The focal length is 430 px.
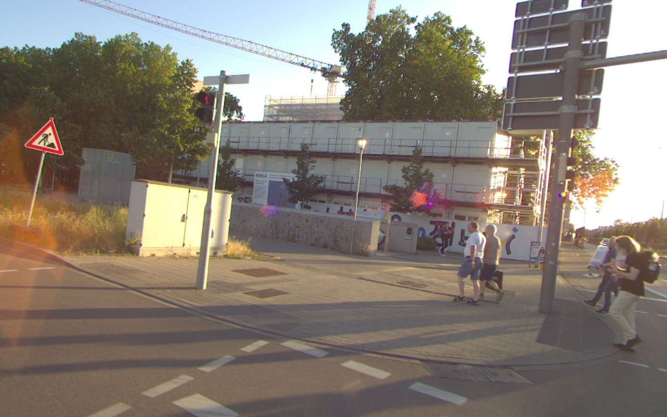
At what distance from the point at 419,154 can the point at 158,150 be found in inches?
684

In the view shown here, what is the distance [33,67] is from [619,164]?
86898mm

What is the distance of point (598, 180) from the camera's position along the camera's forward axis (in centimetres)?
4854

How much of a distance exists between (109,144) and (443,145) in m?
51.3

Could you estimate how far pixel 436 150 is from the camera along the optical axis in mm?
30325

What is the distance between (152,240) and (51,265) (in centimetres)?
224

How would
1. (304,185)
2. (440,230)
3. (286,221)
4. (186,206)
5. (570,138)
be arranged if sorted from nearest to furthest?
(570,138) < (186,206) < (286,221) < (440,230) < (304,185)

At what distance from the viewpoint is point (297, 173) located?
31.8 metres

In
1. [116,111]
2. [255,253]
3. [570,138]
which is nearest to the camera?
[570,138]

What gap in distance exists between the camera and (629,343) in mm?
6596

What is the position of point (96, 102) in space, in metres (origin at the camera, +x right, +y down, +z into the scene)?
(-33.56, -14.43, 60.21)

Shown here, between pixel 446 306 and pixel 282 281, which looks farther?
pixel 282 281

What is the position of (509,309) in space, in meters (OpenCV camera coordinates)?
(3.83, 2.11, 9.25)

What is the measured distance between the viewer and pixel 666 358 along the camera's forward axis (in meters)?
6.39

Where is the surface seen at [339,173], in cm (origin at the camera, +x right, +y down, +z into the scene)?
(53, -276, 3445)

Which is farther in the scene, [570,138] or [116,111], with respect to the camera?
[116,111]

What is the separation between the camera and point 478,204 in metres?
28.6

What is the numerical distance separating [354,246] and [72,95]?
209 ft

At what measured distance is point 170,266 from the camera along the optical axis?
957 cm

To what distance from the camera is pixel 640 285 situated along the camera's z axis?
21.1ft

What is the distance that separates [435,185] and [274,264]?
20057mm

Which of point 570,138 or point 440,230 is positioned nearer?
point 570,138

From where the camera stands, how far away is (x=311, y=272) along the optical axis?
11624 millimetres
